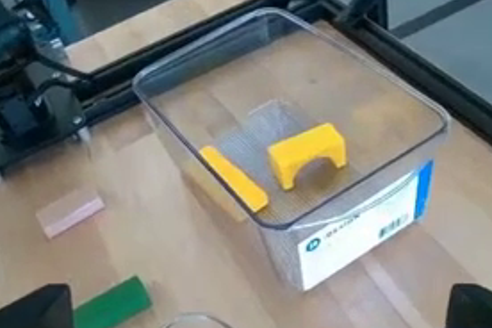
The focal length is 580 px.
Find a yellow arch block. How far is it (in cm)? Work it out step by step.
Pixel: (316, 145)
Edge pixels: (272, 171), (342, 140)
Apparent size = √((342 − 272)² + (171 − 140)²) = 77 px
Real size ≈ 6.6 cm
Depth = focal length × real size / apparent size = 580 × 6.6 / 77 = 49.7 cm
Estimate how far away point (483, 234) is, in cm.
44.1
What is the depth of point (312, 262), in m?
0.408
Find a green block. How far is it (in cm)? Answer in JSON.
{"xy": [113, 307], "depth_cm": 46.3}
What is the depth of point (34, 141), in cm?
61.4
